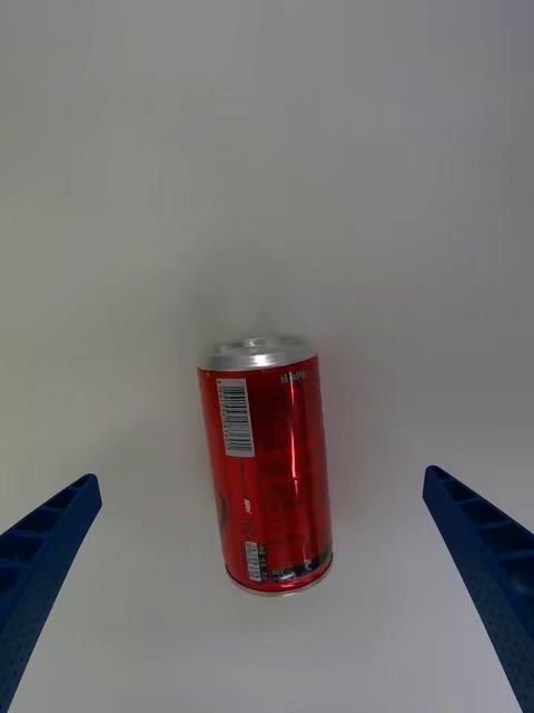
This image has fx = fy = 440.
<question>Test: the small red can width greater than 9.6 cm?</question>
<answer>No</answer>
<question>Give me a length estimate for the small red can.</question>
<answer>It's 11.4 cm long.</answer>
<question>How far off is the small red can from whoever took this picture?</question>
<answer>17.5 cm, roughly.</answer>
